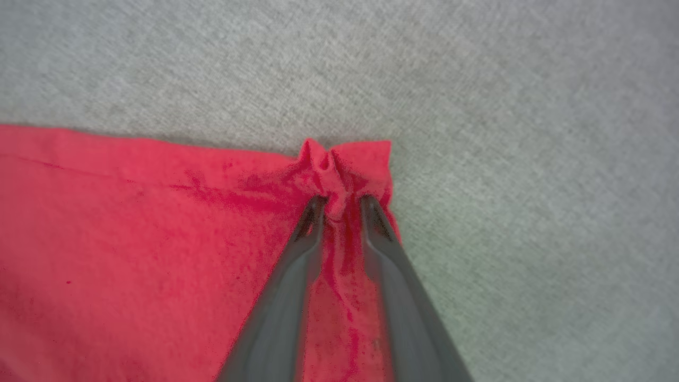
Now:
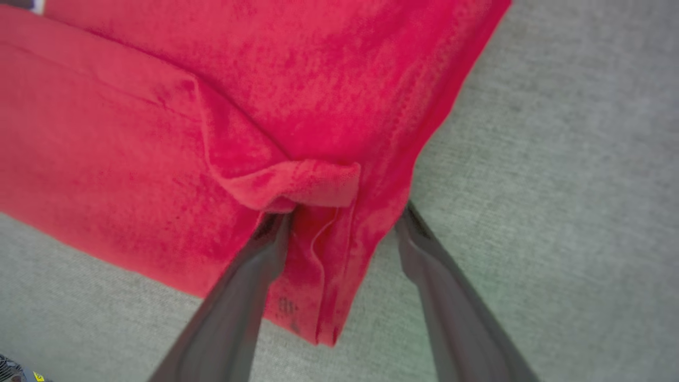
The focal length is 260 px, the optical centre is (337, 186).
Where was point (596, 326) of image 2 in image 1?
out of view
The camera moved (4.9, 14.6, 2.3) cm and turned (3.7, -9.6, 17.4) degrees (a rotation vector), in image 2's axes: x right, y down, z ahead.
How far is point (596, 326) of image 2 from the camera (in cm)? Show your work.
In image 1: out of view, so can't triangulate
Estimated depth ≈ 9.2 cm
